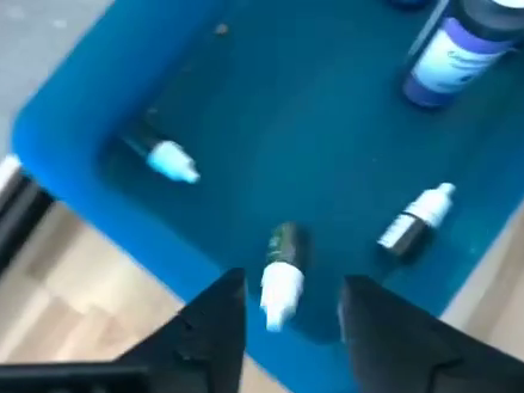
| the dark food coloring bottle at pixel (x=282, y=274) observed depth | 19 centimeters |
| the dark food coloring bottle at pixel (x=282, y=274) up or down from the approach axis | down |
